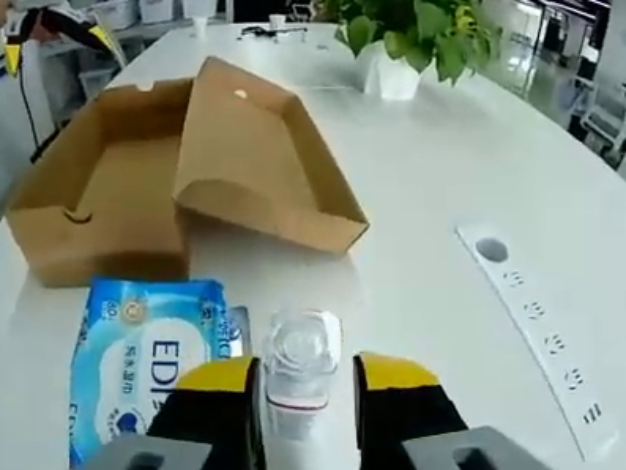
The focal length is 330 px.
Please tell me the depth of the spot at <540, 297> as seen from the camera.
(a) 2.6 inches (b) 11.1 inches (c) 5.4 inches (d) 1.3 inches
(b) 11.1 inches
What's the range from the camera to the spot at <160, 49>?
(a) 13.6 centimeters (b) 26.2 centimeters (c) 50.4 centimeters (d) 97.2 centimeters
(d) 97.2 centimeters
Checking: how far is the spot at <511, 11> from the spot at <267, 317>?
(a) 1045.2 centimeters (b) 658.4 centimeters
(b) 658.4 centimeters
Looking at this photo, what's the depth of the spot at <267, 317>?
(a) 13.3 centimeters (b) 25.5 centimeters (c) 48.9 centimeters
(b) 25.5 centimeters
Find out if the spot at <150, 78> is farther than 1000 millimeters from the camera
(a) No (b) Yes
(a) No
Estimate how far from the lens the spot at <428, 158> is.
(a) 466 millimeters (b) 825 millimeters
(a) 466 millimeters
